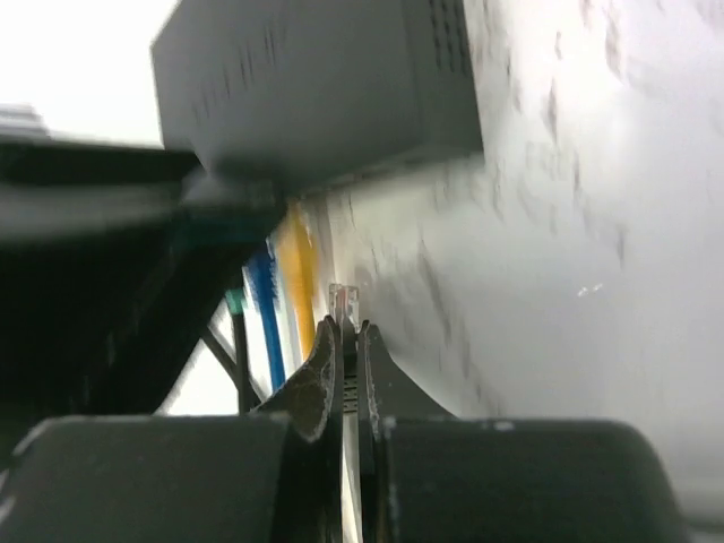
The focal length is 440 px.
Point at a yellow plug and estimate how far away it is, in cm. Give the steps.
Position in the image: (298, 253)
Edges: (285, 281), (315, 281)
Size in the image = 315 − 285 = 30 px
Real size ≈ 1.1 cm
Distance = focal length × real size / size in the image = 440 × 1.1 / 30 = 16.1 cm
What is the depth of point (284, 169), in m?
0.139
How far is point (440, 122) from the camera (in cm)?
10.3
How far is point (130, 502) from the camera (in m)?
0.030
